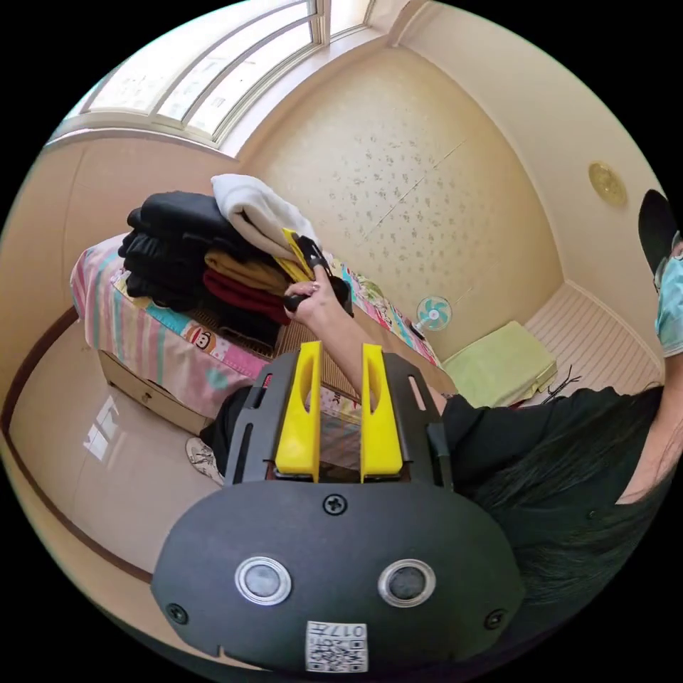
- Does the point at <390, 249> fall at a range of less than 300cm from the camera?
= Yep
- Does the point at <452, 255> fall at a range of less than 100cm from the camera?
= Nope
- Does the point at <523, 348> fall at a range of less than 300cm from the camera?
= Yep
